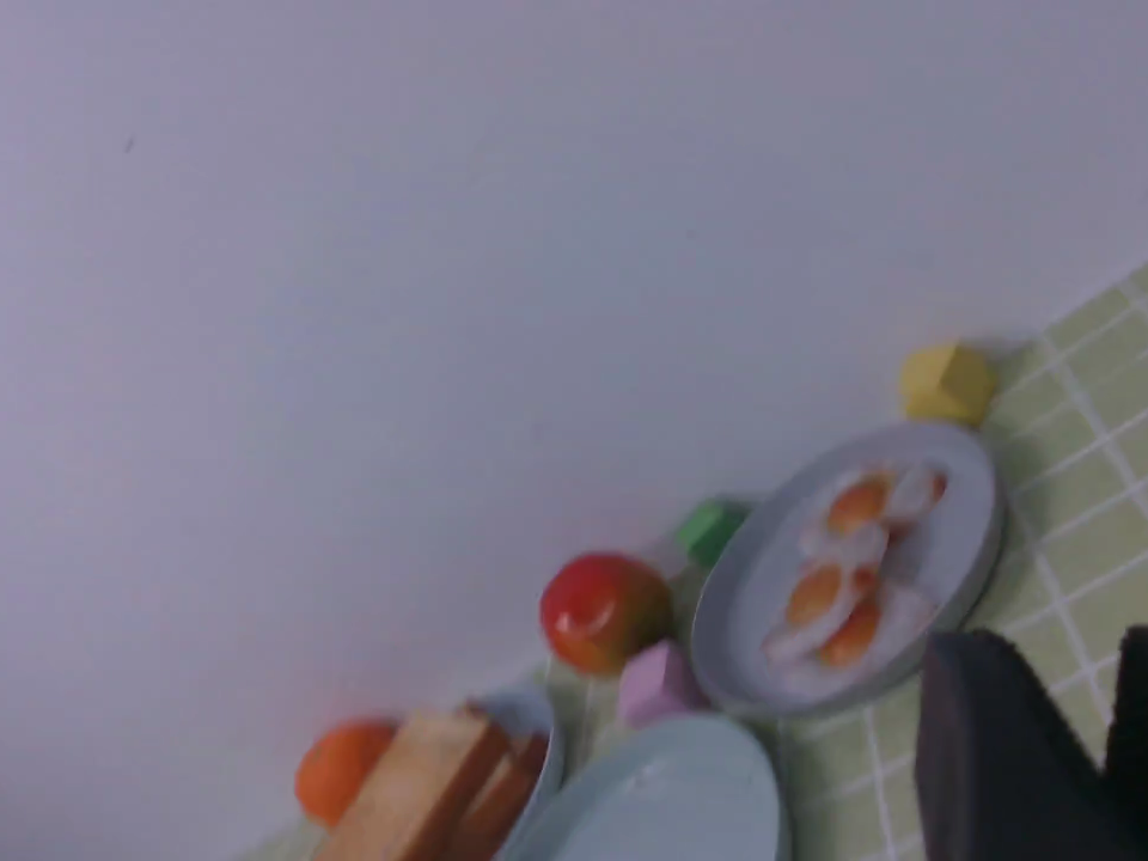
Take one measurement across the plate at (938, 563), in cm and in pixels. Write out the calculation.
Actual size: about 17.1 cm
Edges: (706, 692), (992, 463)
Size in pixels = sqrt((992 - 706)^2 + (692 - 463)^2) = 366 px
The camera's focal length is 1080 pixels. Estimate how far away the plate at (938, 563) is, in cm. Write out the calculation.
Depth = focal length * actual size / size in pixels = 1080 * 17.1 / 366 = 50.5 cm
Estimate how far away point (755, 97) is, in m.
0.533
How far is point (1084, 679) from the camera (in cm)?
39.5
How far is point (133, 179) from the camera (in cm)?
58.0
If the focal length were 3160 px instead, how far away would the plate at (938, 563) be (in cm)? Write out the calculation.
Depth = focal length * actual size / size in pixels = 3160 * 17.1 / 366 = 147.6 cm
